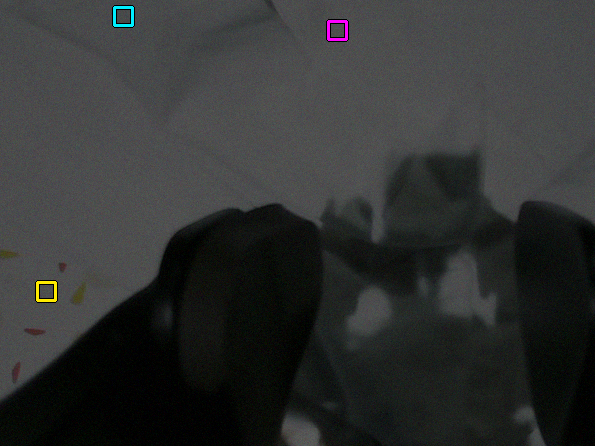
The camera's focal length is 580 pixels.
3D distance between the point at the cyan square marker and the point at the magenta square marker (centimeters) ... 9.1
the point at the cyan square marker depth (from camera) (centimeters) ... 27.0
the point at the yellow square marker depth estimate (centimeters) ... 26.4
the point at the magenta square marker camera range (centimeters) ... 27.5
